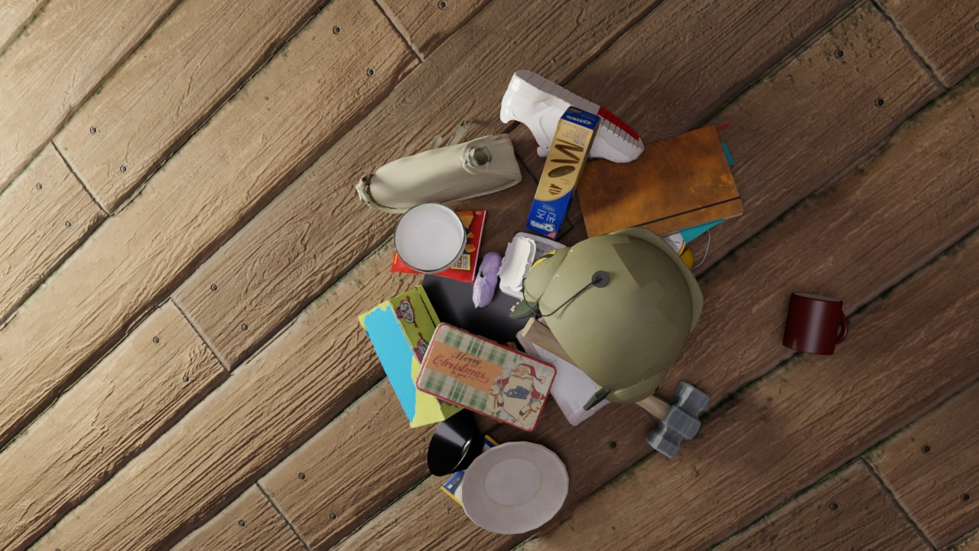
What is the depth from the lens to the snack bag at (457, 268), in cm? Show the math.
Opposite edges: (394, 250), (480, 250)
Physical size across the line of sight ~ 14.5 cm
Size in pixels = 480 - 394 = 86 px
Focal length ~ 700 px
Depth = focal length * physical size / size in pixels = 700 * 14.5 / 86 = 118.0 cm
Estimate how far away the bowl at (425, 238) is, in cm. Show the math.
Opposite edges: (393, 238), (466, 238)
Physical size across the line of sight ~ 11.7 cm
Size in pixels = 466 - 393 = 73 px
Depth = focal length * physical size / size in pixels = 700 * 11.7 / 73 = 112.2 cm
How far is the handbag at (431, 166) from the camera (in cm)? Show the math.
Opposite edges: (357, 194), (513, 146)
Physical size across the line of sight ~ 26.0 cm
Size in pixels = sqrt((513 - 357)**2 + (194 - 146)**2) = 163 px
Depth = focal length * physical size / size in pixels = 700 * 26.0 / 163 = 111.7 cm
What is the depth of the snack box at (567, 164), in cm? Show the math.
Opposite edges: (582, 110), (538, 235)
Physical size across the line of sight ~ 20.7 cm
Size in pixels = sqrt((582 - 538)**2 + (235 - 110)**2) = 133 px
Depth = focal length * physical size / size in pixels = 700 * 20.7 / 133 = 108.9 cm
